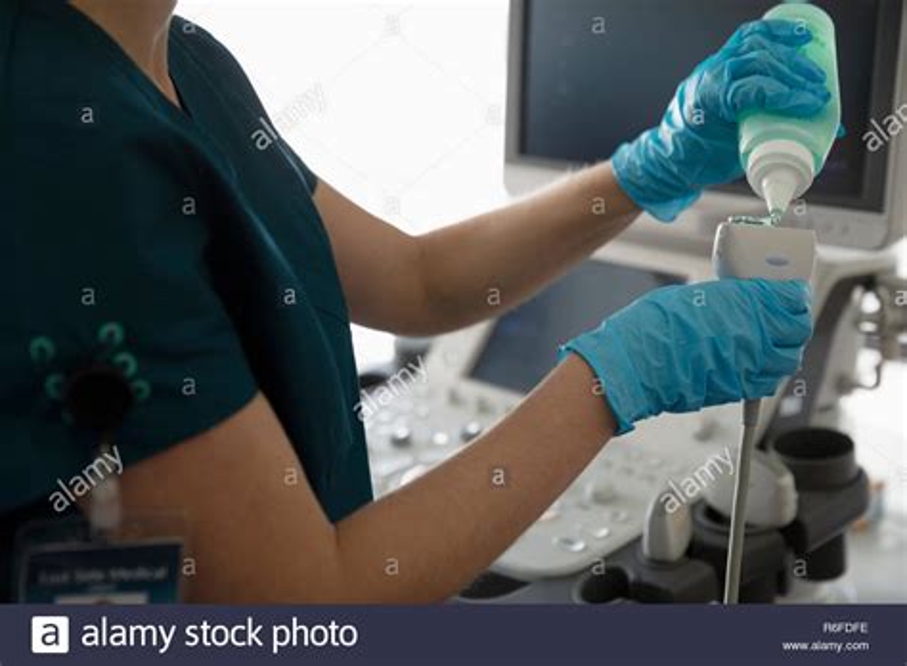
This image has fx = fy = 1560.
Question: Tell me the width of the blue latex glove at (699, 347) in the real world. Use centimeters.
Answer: 8cm

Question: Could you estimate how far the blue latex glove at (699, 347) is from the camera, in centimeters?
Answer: 108cm

